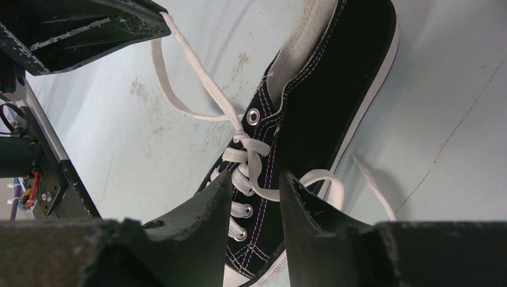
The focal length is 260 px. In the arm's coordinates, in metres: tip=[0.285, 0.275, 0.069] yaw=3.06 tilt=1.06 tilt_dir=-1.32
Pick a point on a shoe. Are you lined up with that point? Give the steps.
Shoe: pixel (326, 74)
Going straight down, the gripper lands at: (255, 174)
Gap right in the picture ≈ 0.039 m
Gap up in the picture ≈ 0.057 m
Picture right, in the arm's axes = (cos(yaw), sin(yaw)) = (cos(3.06), sin(3.06)) = (-0.997, 0.082)
Picture up, in the arm's axes = (-sin(yaw), cos(yaw)) = (-0.082, -0.997)
Move = gap right × picture right + gap up × picture up = 0.039 × (-0.997, 0.082) + 0.057 × (-0.082, -0.997) = (-0.044, -0.054) m
Goal = tip + move = (0.285, 0.275) + (-0.044, -0.054) = (0.241, 0.221) m
Distance to move = √((-0.044)² + (-0.054)²) = 0.070 m
Lined up (within 0.02 m)? 0.070 ≥ 0.02, so no
